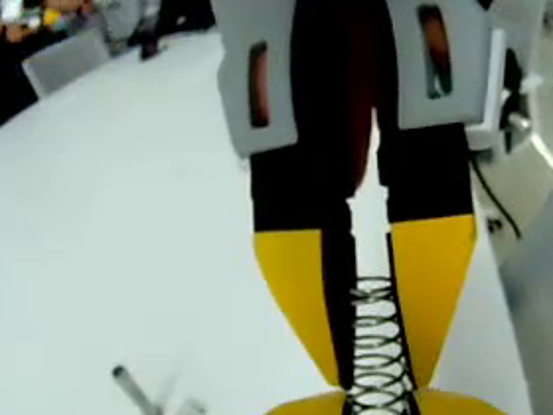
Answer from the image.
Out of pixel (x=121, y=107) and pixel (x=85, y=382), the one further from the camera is pixel (x=121, y=107).
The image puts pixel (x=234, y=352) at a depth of 12.3 inches.
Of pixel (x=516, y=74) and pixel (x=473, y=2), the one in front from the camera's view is pixel (x=473, y=2).
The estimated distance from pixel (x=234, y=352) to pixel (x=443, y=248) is 10.1 inches.
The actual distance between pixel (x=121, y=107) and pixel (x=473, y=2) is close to 36.3 inches.
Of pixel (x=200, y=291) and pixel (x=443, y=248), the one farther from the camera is pixel (x=200, y=291).
